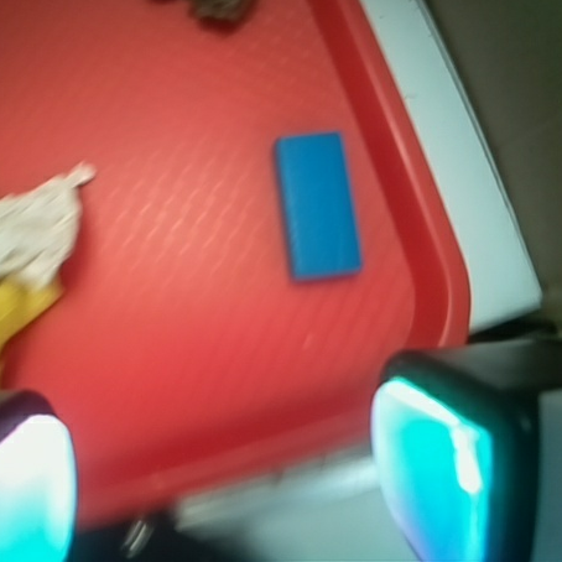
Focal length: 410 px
will need to grip the blue block seen at column 311, row 160, how wide is it
Measure in centimeters. -> 3.3 centimeters.
Actual length of the blue block seen at column 311, row 160, please. Measure in centimeters. -> 6.7 centimeters.
Looking at this photo, what's the depth of the blue block seen at column 311, row 160? Measure in centimeters. -> 19.1 centimeters.
